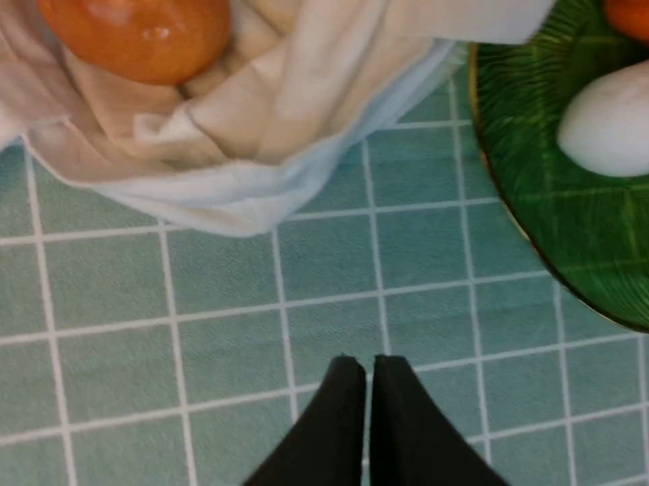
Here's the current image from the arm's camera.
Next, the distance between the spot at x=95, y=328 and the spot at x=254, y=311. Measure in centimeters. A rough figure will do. Close to 7 cm.
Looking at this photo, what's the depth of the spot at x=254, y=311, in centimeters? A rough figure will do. I'd estimate 28 cm.
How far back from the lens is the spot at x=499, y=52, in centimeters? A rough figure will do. The depth is 29 cm.
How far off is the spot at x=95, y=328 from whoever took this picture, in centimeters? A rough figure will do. It's 27 cm away.
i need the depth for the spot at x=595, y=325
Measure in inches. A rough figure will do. Its depth is about 13 in.
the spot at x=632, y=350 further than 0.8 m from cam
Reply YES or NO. NO
